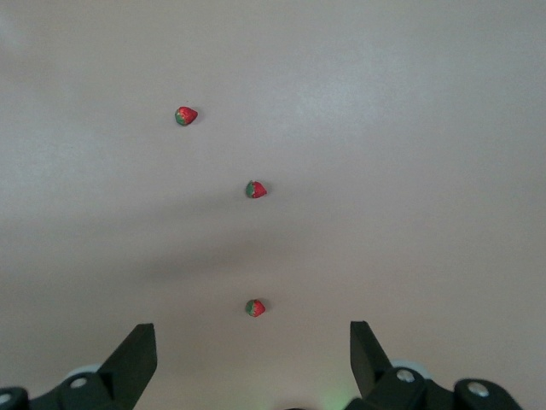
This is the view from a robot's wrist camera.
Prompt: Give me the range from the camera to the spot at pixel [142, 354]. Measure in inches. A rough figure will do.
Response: Looks like 5in.

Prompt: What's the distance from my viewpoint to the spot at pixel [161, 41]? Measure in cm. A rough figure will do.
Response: It's 57cm away.

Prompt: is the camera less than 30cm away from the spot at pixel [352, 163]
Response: Nope.

